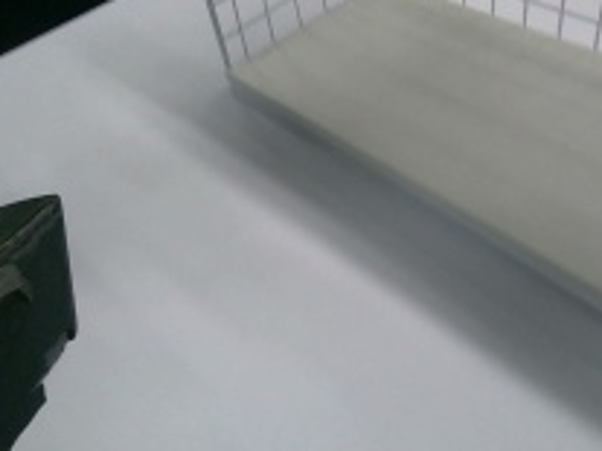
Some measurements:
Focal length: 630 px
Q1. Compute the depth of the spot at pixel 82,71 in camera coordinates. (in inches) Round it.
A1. 19

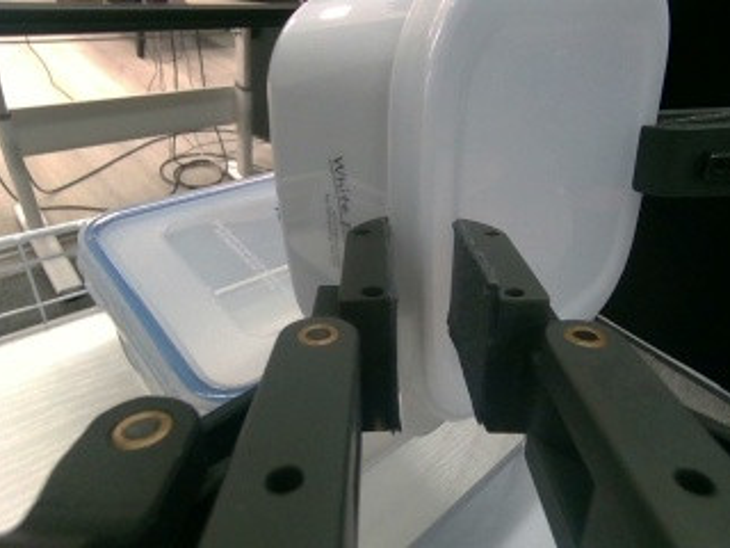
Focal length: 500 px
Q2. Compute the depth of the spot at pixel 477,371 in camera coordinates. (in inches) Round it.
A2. 3

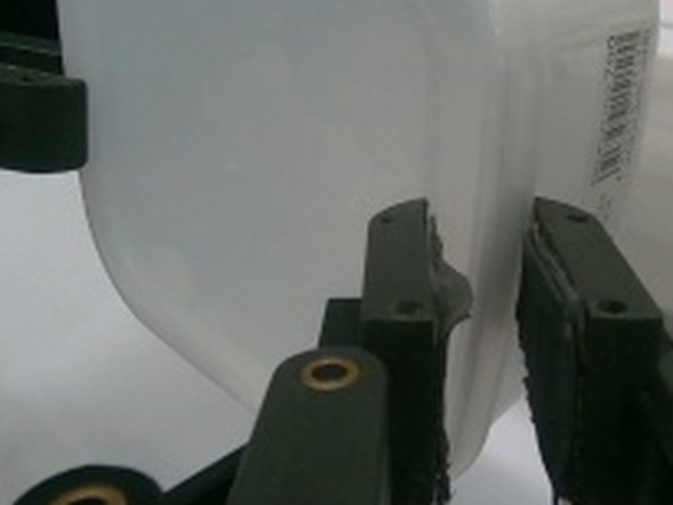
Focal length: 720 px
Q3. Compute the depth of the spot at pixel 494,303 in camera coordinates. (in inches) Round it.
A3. 4

